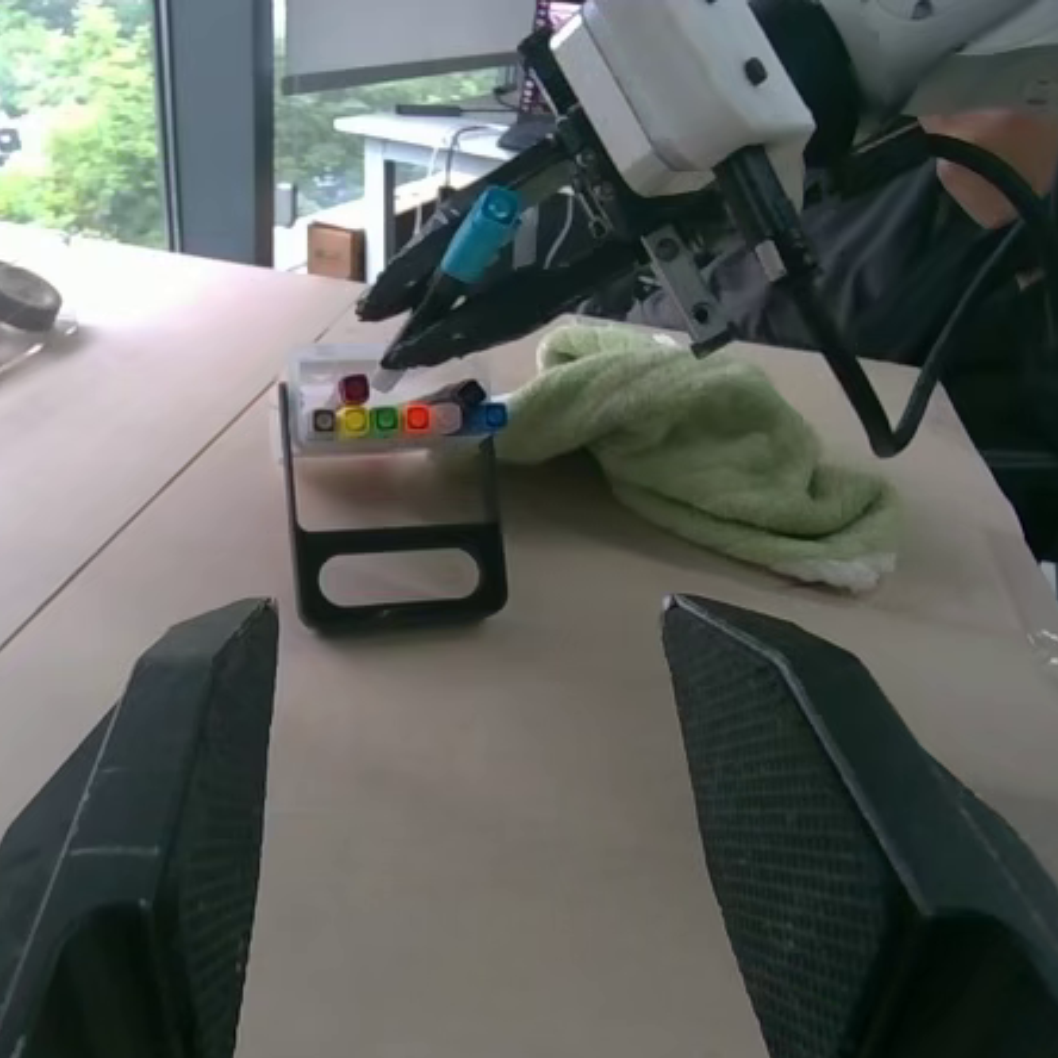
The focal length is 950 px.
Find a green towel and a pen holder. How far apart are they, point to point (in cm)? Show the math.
Green towel: at (694, 444), depth: about 39.6 cm
Pen holder: at (394, 492), depth: about 41.1 cm
Difference in the image plane: about 12.7 cm
Depth difference = 41.1 - 39.6 = 1.5 cm
Total distance = sqrt(difference in the image plane^2 + depth difference^2) = sqrt(12.7^2 + 1.5^2) = 12.8 cm
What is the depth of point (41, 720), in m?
0.290
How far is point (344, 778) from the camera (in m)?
0.278
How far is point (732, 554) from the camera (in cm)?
39.1
